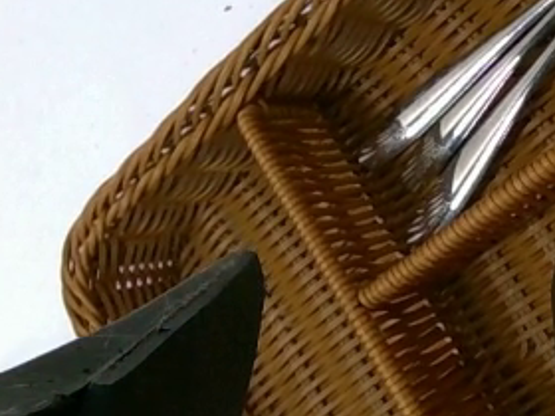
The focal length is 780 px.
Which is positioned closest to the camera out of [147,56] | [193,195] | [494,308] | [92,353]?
[92,353]

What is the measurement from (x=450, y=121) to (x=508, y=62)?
33mm

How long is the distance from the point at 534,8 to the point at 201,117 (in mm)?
134

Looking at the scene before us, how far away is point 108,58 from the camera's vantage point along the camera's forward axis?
42.8cm

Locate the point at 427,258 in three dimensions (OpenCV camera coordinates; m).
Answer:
(0.049, 0.017, 0.253)

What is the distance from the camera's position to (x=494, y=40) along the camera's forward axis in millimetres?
281

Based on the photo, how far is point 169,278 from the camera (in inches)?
15.06

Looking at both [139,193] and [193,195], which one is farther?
[193,195]

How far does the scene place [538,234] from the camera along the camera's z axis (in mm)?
282

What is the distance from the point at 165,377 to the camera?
105 millimetres

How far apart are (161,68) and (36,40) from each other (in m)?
0.098

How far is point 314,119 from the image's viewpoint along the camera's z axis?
0.326 metres

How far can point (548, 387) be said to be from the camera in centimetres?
28.1

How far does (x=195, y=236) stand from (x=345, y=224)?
0.103m

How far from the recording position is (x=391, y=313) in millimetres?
282

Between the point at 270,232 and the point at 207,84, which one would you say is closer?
the point at 207,84

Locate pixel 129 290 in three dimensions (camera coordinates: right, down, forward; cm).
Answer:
(-6.3, 3.6, 36.3)

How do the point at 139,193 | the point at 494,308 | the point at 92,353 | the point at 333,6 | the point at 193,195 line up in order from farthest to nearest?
the point at 193,195
the point at 139,193
the point at 494,308
the point at 333,6
the point at 92,353

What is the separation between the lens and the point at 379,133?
0.322 metres

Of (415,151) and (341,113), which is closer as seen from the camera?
(415,151)

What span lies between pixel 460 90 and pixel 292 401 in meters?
0.158

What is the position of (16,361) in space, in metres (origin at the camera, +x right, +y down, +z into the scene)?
(-0.146, 0.087, 0.487)

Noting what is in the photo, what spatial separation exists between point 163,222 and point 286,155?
0.088m
